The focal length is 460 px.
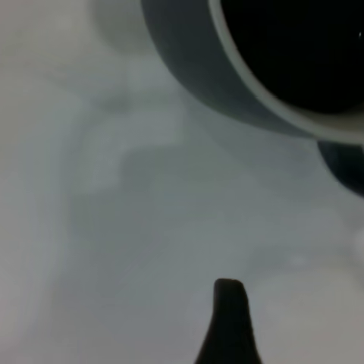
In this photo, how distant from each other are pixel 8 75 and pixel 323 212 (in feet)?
0.54

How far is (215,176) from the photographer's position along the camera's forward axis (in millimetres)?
221

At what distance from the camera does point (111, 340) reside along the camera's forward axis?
23.8 cm

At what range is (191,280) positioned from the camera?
0.24 m

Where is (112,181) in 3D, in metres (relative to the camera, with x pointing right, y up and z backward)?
(-0.032, 0.000, -0.211)

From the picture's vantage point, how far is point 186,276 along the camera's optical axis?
23.5 centimetres

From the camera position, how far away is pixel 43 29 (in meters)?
0.19

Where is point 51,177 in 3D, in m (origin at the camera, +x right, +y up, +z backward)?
(-0.058, 0.002, -0.205)

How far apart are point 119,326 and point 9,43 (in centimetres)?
14.5

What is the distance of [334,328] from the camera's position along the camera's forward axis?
26.7cm

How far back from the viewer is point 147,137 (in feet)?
0.68

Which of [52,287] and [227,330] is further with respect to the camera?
[52,287]

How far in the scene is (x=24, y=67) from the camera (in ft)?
0.62

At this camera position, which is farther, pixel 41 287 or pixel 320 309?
pixel 320 309

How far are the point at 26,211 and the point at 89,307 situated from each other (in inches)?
2.33

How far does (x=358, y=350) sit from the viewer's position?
0.908ft

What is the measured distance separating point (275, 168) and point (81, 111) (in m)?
0.10

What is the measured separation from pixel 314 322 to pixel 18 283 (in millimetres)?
161

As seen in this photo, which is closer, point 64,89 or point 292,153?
point 64,89

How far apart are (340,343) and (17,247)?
188 millimetres

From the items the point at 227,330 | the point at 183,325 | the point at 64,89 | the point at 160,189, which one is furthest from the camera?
the point at 183,325

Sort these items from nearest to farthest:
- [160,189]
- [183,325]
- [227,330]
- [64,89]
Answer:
[227,330] < [64,89] < [160,189] < [183,325]

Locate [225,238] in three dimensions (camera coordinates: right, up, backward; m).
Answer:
(0.022, -0.029, -0.233)
